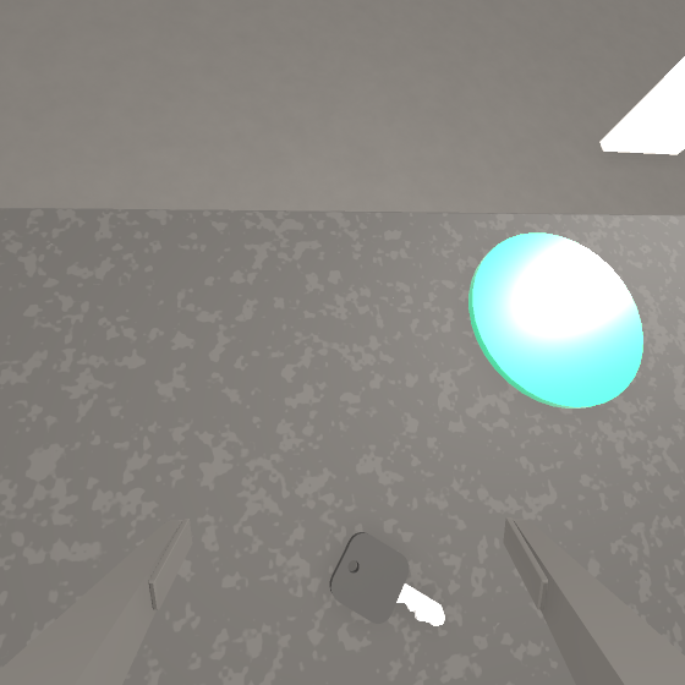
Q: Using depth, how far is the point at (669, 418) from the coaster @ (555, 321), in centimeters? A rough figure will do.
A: Around 7 centimetres.
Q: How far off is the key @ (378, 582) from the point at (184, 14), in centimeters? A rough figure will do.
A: Around 160 centimetres.
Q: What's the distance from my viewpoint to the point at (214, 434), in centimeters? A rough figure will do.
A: Around 15 centimetres.
